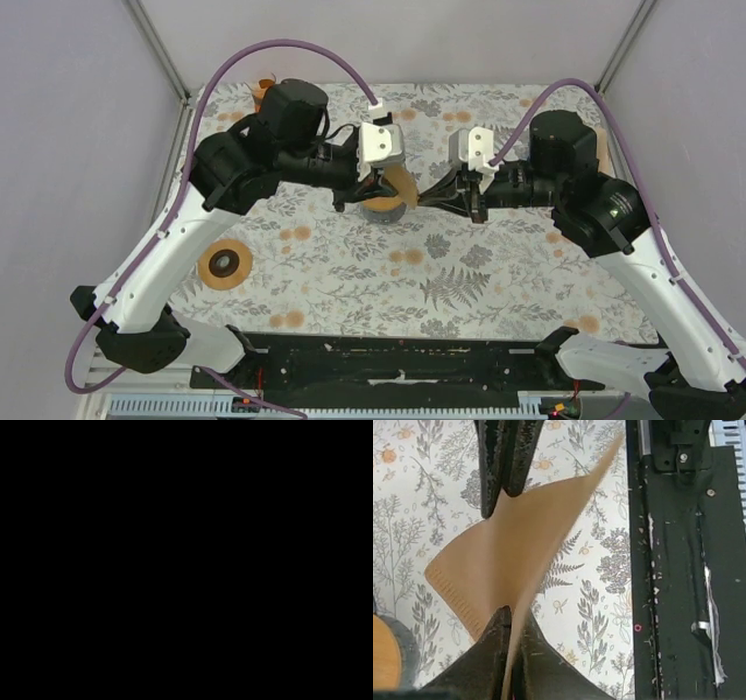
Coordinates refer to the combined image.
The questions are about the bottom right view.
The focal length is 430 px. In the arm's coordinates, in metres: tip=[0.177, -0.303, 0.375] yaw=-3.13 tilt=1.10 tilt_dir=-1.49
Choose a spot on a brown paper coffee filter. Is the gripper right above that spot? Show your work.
Brown paper coffee filter: pixel (517, 544)
Going straight down, the gripper lands at: (557, 648)
Error right in the picture ≈ 0.005 m, ignoring height (the point only appears left of the landing spot because of the viewpoint)
Error up in the picture ≈ 0.021 m
Picture right, in the arm's axes = (cos(yaw), sin(yaw)) = (cos(-3.13), sin(-3.13)) = (-1.000, -0.012)
Picture up, in the arm's axes = (-sin(yaw), cos(yaw)) = (0.012, -1.000)
Move = error right × picture right + error up × picture up = 0.005 × (-1.000, -0.012) + 0.021 × (0.012, -1.000) = (-0.005, -0.021) m
New position = tip + move = (0.177, -0.303) + (-0.005, -0.021) = (0.172, -0.324) m
Length of the move = √((-0.005)² + (-0.021)²) = 0.022 m
Lined up (within 0.02 m)? 0.022 ≥ 0.02, so no
